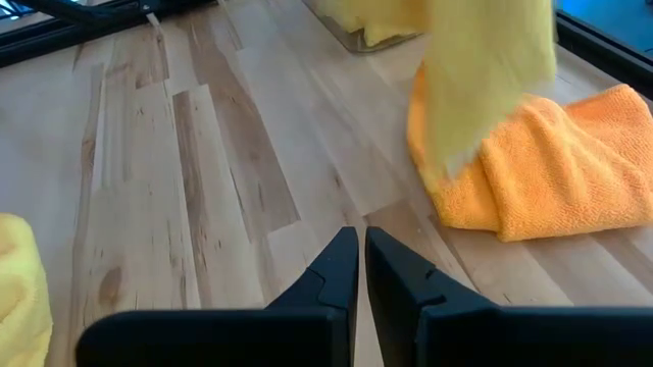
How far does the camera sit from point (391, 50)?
38.5 cm

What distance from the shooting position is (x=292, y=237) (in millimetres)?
256

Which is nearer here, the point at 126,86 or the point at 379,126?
the point at 379,126

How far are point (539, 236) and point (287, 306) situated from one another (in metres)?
0.219

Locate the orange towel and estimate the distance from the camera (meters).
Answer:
[541, 173], 0.227 meters

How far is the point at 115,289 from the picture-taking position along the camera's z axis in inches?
9.81

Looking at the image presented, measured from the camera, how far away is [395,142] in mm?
300

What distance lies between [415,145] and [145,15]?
47.8 cm

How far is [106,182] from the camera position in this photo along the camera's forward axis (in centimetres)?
31.8

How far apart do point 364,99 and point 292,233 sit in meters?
0.164

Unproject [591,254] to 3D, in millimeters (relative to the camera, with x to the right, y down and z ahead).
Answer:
(173, 46, 218)

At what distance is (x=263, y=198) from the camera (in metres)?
0.282

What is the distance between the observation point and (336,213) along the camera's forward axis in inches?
10.37

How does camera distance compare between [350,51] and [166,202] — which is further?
[350,51]

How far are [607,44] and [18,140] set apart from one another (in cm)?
63.1

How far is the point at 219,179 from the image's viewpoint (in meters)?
0.301

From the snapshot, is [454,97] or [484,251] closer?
[454,97]

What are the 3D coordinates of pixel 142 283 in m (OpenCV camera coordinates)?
(-0.144, 0.074, 0.249)
